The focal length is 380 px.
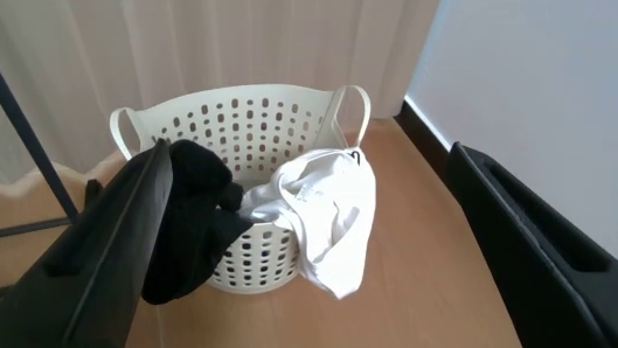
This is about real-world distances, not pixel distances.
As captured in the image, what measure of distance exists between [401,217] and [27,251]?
0.933 m

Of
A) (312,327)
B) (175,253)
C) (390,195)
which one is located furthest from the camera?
(390,195)

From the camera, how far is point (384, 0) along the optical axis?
96.6cm

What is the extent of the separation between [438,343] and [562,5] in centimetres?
70.9

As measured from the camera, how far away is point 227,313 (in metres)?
0.810

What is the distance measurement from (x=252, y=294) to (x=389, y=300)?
0.308 meters

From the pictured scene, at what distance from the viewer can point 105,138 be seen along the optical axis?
1009mm

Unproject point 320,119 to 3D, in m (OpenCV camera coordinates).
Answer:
(0.026, -0.120, 0.844)

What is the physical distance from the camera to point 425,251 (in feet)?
3.196

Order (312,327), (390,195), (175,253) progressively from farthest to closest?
1. (390,195)
2. (312,327)
3. (175,253)

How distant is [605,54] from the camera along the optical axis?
2.270 ft

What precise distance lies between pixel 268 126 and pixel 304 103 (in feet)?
0.373

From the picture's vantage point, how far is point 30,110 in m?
0.854

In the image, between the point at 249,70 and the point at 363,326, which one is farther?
the point at 249,70

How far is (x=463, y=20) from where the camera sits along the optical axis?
97.3 centimetres

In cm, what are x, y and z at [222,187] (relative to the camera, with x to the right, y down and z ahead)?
(-13.3, 2.0, 58.1)

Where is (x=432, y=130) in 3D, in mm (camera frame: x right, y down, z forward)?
(368, -131, 1162)

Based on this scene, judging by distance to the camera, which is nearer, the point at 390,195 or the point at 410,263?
the point at 410,263

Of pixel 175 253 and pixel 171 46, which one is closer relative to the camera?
pixel 175 253

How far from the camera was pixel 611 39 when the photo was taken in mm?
677

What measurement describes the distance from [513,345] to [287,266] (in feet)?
1.695

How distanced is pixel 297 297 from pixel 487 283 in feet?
1.500

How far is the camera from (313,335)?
2.627 feet
